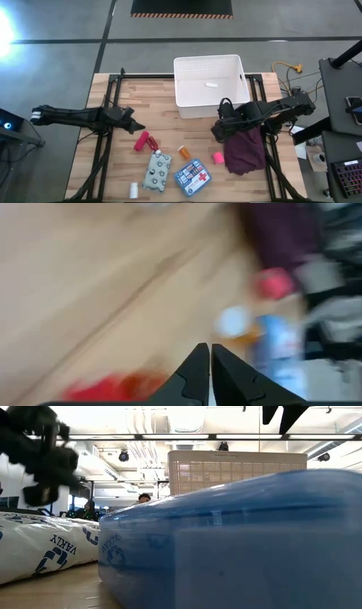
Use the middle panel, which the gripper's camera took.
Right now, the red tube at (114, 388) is 0.108 m from the gripper tips.
